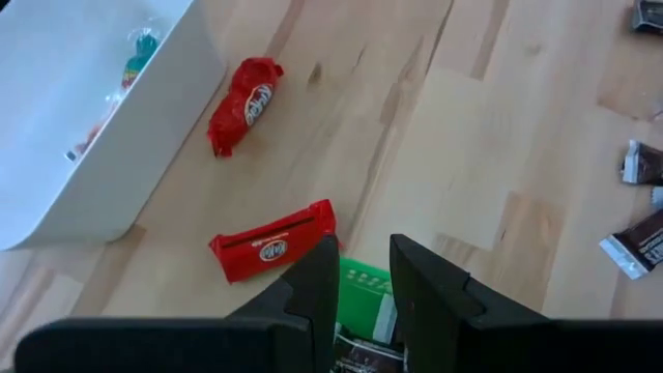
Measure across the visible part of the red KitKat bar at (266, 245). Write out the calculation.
True size: about 8.2 cm
Endpoints: (220, 261), (335, 222)
Size in the image = sqrt((335 - 220)^2 + (261 - 222)^2) = 121 px
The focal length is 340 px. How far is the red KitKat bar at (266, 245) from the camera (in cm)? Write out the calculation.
Depth = focal length * true size / size in the image = 340 * 8.2 / 121 = 23.0 cm
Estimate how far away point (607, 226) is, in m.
0.240
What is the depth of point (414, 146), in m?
0.257
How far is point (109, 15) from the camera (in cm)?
27.5
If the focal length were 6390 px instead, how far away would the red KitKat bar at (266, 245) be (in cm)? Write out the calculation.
Depth = focal length * true size / size in the image = 6390 * 8.2 / 121 = 433.0 cm
